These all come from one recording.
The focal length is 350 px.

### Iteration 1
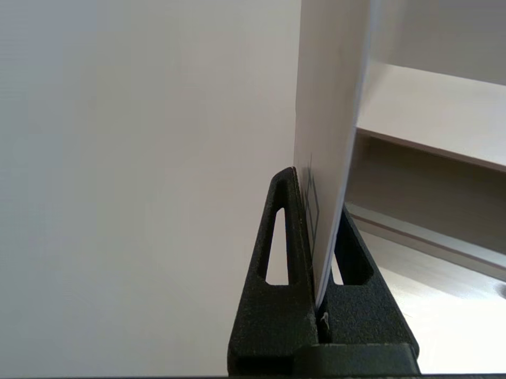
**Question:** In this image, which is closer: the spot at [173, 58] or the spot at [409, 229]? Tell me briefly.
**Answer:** Going with the spot at [173, 58].

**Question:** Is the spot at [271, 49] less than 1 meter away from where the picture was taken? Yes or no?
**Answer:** Yes

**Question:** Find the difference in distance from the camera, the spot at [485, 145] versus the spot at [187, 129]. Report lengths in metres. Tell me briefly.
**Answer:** 0.504 meters more distance.


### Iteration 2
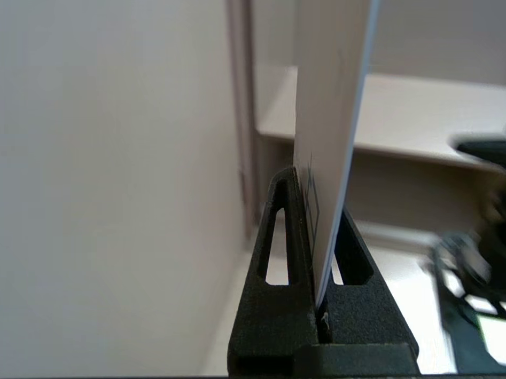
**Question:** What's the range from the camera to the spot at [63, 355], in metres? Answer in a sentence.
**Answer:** The spot at [63, 355] sits about 0.395 meters away.

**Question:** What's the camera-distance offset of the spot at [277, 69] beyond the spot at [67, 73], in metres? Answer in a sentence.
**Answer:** Depth difference is 0.730 meters.

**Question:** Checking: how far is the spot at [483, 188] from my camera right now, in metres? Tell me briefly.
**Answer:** Depth: 1.174 meters.

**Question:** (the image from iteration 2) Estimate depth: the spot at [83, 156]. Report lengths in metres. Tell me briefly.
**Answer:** 0.392 meters.

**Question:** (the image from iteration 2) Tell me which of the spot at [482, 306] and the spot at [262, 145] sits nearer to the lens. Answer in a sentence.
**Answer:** The spot at [482, 306] is closer.

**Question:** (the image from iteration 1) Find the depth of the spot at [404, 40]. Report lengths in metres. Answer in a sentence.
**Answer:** It's 1.177 meters away.

